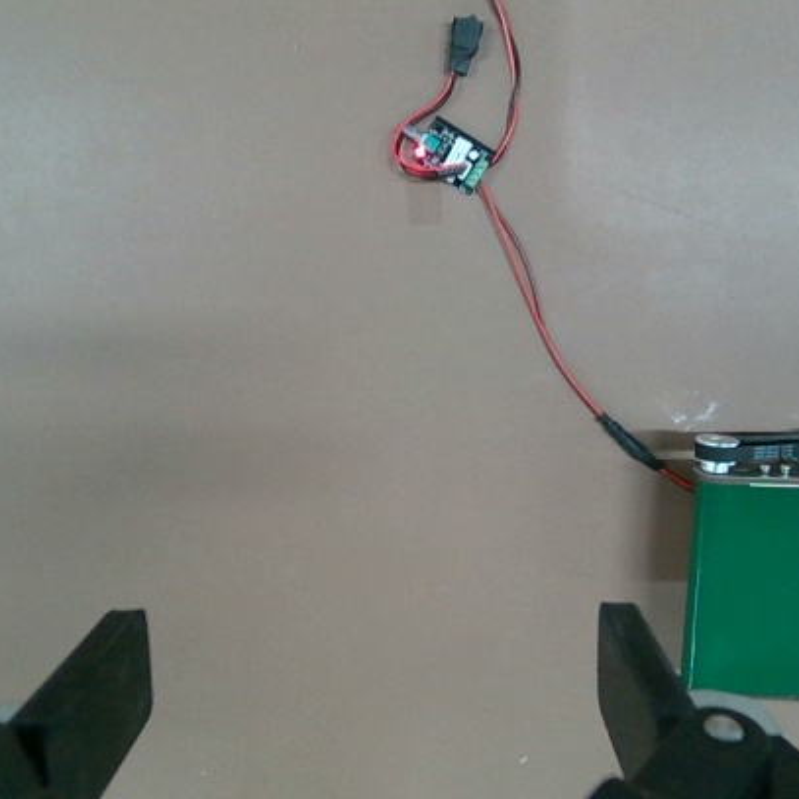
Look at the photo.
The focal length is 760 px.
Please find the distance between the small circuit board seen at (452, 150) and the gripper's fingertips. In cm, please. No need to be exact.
About 41 cm.
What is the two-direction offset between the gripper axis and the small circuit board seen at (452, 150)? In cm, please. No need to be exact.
3 cm to the right; 16 cm up.
